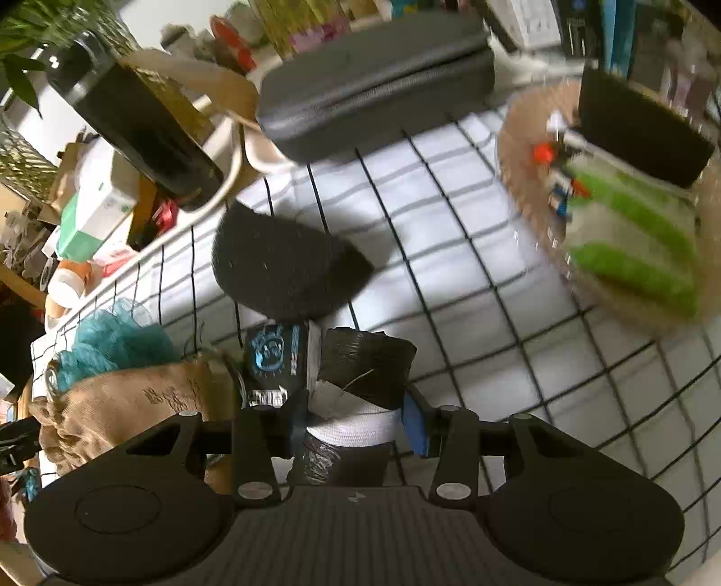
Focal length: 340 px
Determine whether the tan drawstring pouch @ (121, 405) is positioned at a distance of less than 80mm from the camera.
no

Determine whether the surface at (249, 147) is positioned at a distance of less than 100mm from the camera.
no

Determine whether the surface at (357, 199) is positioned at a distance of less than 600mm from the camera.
yes

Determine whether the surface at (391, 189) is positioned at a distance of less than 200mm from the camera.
no

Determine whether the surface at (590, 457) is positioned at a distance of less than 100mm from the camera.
yes

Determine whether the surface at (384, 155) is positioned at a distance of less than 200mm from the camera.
no

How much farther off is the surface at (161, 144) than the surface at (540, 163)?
46mm

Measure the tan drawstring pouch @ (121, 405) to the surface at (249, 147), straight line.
287mm

